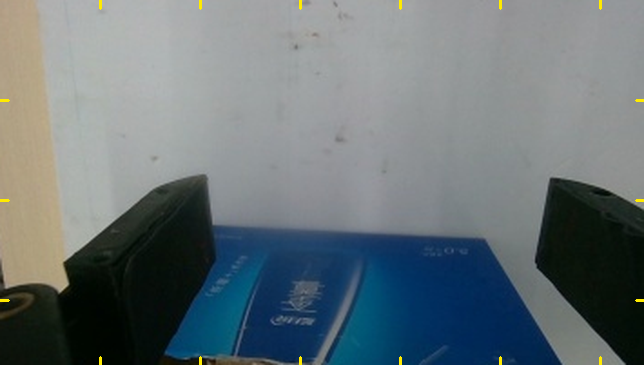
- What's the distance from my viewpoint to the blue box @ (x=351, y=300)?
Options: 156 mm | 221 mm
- 221 mm
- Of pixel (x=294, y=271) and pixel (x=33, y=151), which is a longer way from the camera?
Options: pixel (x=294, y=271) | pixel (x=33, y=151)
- pixel (x=33, y=151)
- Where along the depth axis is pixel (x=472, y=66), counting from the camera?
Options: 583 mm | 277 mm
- 277 mm
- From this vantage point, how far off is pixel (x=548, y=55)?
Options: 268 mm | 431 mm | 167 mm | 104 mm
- 268 mm
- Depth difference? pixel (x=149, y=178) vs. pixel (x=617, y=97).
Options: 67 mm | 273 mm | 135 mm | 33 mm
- 67 mm
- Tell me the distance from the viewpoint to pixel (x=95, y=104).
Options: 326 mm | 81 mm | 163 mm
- 326 mm
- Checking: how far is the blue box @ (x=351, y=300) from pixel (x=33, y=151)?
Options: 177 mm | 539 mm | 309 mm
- 309 mm
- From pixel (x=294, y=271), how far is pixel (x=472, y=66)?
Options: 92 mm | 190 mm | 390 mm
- 190 mm
